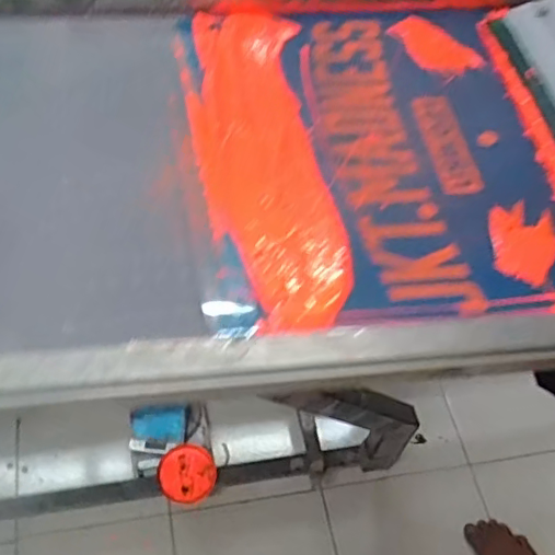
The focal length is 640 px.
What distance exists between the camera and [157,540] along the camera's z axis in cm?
116.2

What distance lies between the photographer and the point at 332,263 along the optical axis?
0.507 meters

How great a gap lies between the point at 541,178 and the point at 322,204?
202 mm

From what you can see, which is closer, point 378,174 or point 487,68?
point 378,174

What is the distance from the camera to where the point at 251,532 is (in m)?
1.173

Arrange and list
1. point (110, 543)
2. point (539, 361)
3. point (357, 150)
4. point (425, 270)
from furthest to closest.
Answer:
point (110, 543)
point (357, 150)
point (425, 270)
point (539, 361)

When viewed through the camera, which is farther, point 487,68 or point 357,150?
point 487,68

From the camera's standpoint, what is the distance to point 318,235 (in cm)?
52.3

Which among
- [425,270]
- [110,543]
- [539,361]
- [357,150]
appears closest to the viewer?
[539,361]

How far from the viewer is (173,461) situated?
1.170 m

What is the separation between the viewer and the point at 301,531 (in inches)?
46.76

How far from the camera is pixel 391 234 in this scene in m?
0.538

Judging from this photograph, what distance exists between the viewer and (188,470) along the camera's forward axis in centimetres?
116.0

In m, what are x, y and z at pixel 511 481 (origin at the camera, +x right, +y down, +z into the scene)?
(0.445, 0.392, 1.276)

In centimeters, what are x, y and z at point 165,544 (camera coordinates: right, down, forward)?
(-20.9, 49.6, 116.5)

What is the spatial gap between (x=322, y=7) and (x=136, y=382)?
0.463 metres

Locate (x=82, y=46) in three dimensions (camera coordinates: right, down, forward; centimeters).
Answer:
(-19.8, -23.4, 63.5)

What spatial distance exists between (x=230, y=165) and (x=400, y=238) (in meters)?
0.155

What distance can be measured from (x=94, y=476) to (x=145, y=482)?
0.380ft

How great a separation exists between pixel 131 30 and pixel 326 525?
93.5 centimetres

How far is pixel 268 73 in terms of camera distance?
626 mm

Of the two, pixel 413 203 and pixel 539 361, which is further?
pixel 413 203

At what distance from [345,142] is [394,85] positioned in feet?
0.305
